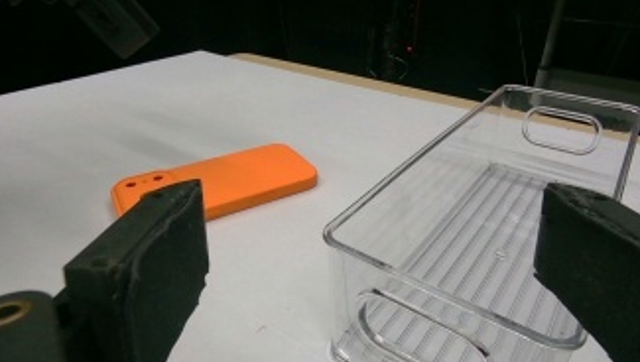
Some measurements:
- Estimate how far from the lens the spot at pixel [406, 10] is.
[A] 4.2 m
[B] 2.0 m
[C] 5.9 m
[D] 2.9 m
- B
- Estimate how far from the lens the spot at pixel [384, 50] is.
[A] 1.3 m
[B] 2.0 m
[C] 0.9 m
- B
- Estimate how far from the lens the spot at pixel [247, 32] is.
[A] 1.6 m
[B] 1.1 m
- A
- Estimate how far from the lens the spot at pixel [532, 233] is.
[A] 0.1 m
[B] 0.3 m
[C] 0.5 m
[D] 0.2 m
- B
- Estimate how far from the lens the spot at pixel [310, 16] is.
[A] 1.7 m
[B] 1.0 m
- A
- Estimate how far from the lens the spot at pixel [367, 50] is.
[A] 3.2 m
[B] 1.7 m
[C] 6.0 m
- B
